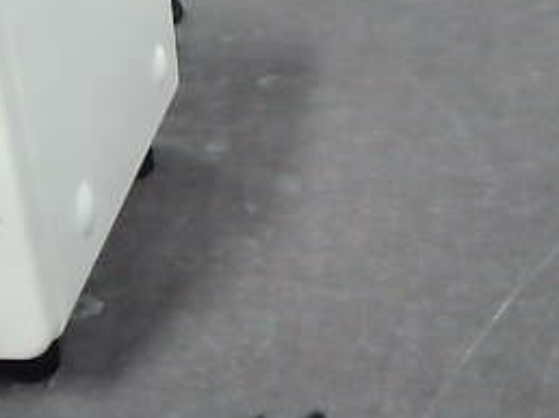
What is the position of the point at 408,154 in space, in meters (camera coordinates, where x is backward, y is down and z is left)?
(-0.464, -0.026, -0.061)

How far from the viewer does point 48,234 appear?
289 millimetres

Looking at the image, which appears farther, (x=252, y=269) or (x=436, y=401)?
(x=252, y=269)

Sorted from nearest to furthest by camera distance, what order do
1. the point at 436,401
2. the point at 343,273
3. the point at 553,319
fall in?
the point at 436,401 → the point at 553,319 → the point at 343,273

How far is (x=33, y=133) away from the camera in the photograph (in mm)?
276

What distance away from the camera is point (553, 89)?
20.58 inches

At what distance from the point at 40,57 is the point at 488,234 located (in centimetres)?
20.4

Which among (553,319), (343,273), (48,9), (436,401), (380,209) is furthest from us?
(380,209)

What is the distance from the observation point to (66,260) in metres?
0.305

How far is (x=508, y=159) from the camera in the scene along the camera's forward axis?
0.456 metres

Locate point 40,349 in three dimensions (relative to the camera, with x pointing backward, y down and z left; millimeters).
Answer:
(-297, 43, 73)

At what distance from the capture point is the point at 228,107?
518 mm

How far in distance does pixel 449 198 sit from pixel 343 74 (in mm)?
146

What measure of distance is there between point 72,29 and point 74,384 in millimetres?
118

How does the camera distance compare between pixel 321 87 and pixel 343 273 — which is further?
pixel 321 87

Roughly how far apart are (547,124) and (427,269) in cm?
14.6

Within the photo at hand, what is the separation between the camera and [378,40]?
595 mm

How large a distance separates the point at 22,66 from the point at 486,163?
0.829ft

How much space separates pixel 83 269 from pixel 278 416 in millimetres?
80

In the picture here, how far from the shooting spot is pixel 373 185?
0.440 metres

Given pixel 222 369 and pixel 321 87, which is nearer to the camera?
pixel 222 369

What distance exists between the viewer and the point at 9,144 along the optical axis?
26.2cm

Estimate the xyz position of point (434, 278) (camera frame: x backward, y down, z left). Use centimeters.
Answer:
(-37.6, 2.7, -6.0)
